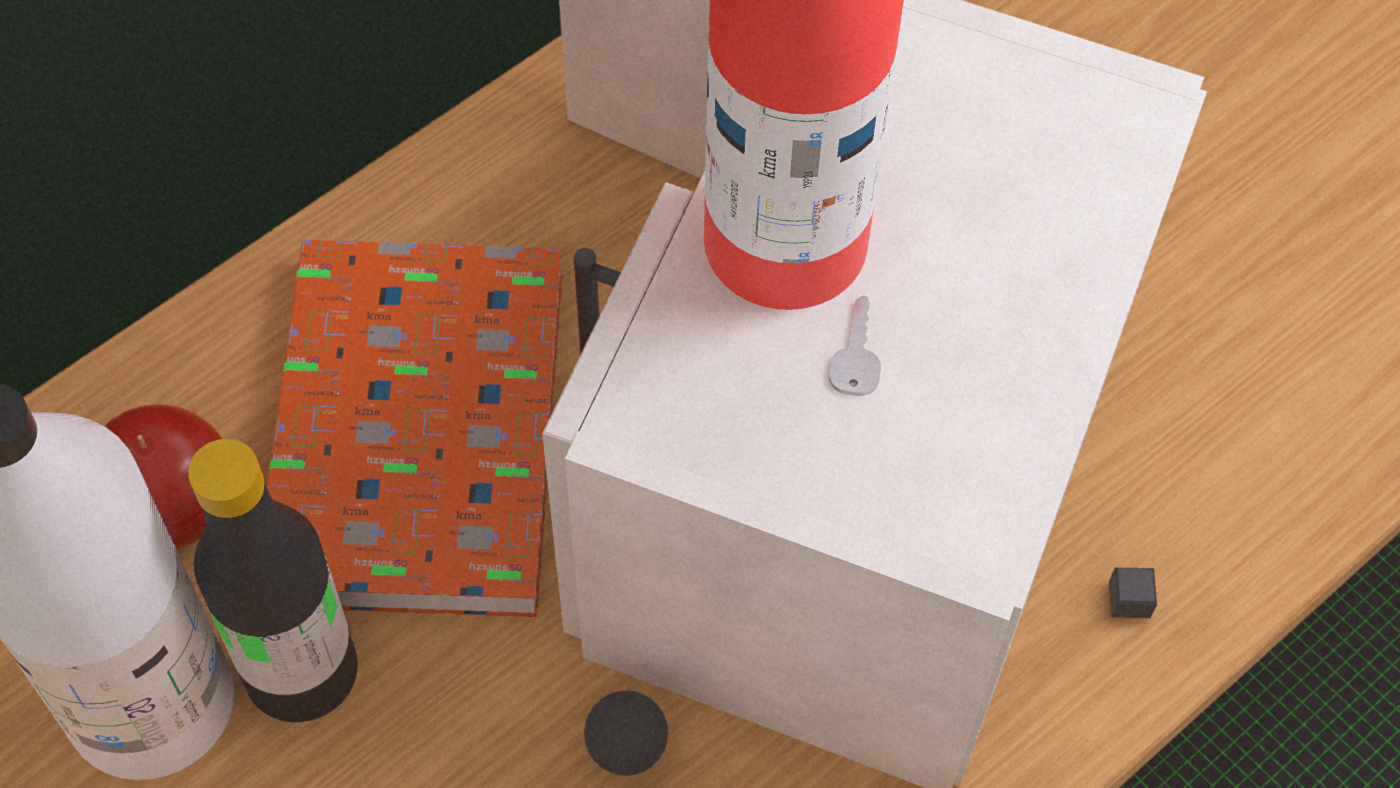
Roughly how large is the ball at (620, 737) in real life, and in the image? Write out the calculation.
Physical size ≈ 4.2 cm
Edges: (596, 762), (655, 703)
Apparent size = √((655 - 596)² + (762 - 703)²) = 83 px
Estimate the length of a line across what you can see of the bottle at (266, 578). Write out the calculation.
Physical size ≈ 5.8 cm
Edges: (205, 600), (325, 559)
Apparent size = √((325 - 205)² + (600 - 559)²) = 127 px
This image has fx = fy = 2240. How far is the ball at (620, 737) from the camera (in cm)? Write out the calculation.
Depth = focal length × physical size / apparent size = 2240 × 4.2 / 83 = 113.3 cm
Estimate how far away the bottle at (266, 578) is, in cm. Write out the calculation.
Depth = focal length × physical size / apparent size = 2240 × 5.8 / 127 = 102.3 cm
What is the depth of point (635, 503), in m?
0.99
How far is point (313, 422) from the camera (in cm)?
121.3
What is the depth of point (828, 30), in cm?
84.3
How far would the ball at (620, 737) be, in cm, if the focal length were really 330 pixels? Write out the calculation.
Depth = focal length × physical size / apparent size = 330 × 4.2 / 83 = 16.7 cm
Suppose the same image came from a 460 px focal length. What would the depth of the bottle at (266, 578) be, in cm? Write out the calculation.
Depth = focal length × physical size / apparent size = 460 × 5.8 / 127 = 21.0 cm
